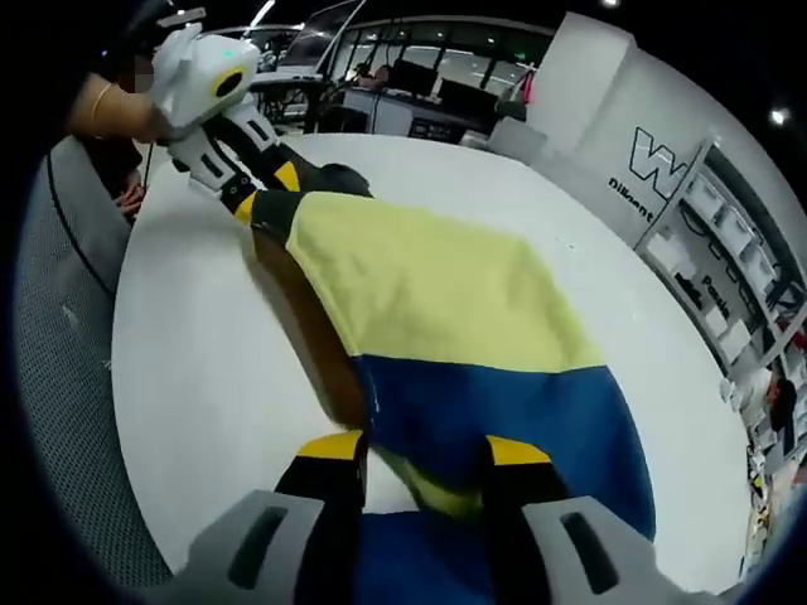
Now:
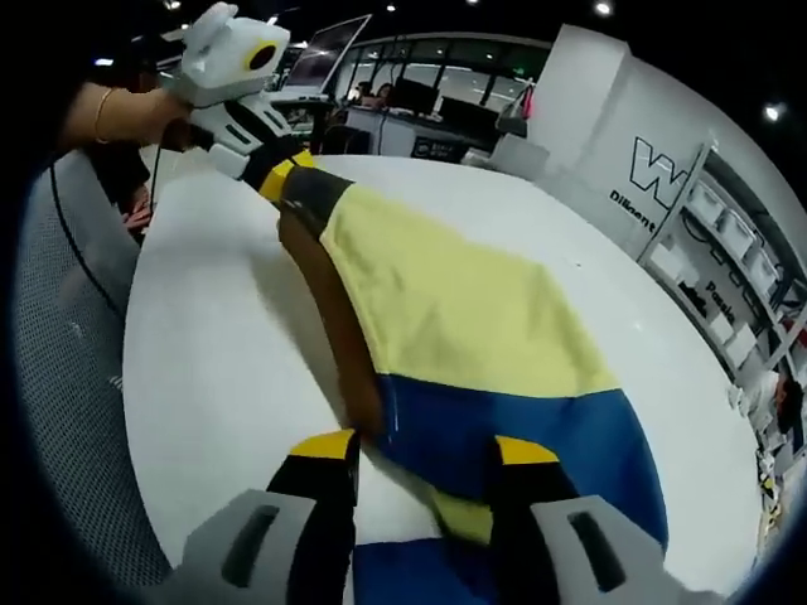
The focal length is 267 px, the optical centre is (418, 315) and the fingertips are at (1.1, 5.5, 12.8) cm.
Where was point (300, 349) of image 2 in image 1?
[287, 336]
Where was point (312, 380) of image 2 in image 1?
[300, 368]
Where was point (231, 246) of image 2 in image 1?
[221, 228]
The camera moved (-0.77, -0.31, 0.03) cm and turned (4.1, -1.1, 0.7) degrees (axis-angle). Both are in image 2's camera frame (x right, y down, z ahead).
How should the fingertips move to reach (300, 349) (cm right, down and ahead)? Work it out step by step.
In image 1: (287, 336)
Lens distortion: small
Without the rotation = (287, 336) rotated by (-4.1, 1.1, -0.7) degrees = (293, 357)
Disparity in y = 357 − 349 = 8 px, too small to triangulate
Depth ≈ 15.2 cm
Right of the camera ≈ -7.3 cm
Down from the camera ≈ 2.1 cm
From the fingertips = (right, down, depth) − fingertips = (-7.3, 2.1, 15.2) − (1.1, 5.5, 12.8) = (-8.4, -3.4, 2.4) cm
Between the fingers? no
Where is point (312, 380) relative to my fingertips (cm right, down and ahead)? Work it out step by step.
In image 1: (300, 368)
Lens distortion: too large to triangulate
Depth ≈ 14.1 cm
Right of the camera ≈ -6.1 cm
Down from the camera ≈ 3.7 cm
From the fingertips = (right, down, depth) − fingertips = (-6.1, 3.7, 14.1) − (1.1, 5.5, 12.8) = (-7.2, -1.8, 1.3) cm
Between the fingers? no
